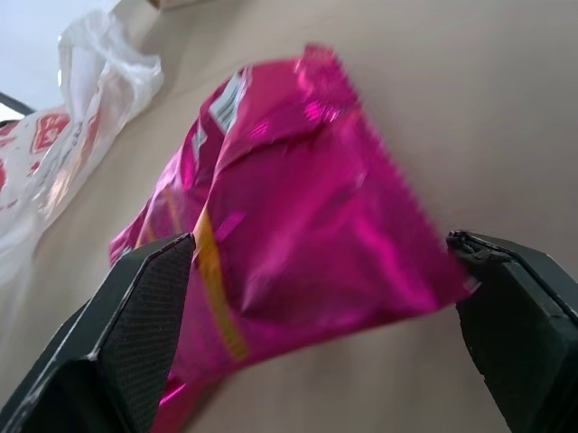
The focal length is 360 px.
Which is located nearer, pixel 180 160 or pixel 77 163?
pixel 180 160

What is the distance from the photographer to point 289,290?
9.1 cm

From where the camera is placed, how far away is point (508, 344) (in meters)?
0.071

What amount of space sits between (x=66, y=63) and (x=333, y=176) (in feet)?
0.965

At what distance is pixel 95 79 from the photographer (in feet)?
0.961

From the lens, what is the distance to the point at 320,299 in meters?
0.094

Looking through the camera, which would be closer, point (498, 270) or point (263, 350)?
point (498, 270)

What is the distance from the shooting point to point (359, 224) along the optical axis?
86 millimetres

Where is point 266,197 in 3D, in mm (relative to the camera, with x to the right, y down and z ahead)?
(-5, -6, 105)

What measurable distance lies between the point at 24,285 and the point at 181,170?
258 millimetres

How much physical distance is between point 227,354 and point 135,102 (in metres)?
0.247

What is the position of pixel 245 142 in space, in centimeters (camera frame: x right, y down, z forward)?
(-1.2, -2.3, 10.9)

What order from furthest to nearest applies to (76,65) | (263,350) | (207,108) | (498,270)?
(76,65), (207,108), (263,350), (498,270)

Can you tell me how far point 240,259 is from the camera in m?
0.101

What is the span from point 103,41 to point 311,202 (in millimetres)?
283

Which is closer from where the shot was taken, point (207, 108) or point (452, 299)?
point (452, 299)

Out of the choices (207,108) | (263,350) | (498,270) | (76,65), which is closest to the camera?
(498,270)

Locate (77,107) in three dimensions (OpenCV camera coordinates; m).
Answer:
(-0.178, -0.094, 0.304)

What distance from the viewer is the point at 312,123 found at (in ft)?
0.347

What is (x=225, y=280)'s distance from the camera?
0.099 m

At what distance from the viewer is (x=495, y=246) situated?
0.256 feet

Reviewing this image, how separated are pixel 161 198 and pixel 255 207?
5.5 cm
